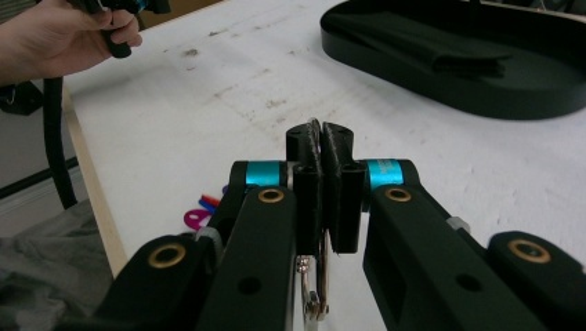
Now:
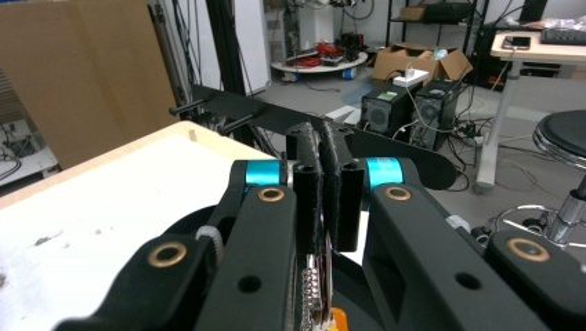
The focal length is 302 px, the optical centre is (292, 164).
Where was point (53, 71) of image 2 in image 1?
out of view
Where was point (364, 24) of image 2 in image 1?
out of view
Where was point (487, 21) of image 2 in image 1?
out of view
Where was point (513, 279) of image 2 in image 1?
on the gripper
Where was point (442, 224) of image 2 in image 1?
on the gripper
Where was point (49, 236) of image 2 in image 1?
[216, 32]
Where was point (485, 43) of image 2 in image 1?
out of view
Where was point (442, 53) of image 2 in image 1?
out of view
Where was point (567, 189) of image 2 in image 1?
out of view
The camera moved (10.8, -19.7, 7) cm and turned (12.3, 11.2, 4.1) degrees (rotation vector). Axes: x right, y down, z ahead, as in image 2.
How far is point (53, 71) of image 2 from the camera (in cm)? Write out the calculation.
In image 1: out of view, so can't triangulate
Depth ~ 146.7 cm
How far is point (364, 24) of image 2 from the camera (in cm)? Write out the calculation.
In image 1: out of view, so can't triangulate
Depth ~ 317.4 cm
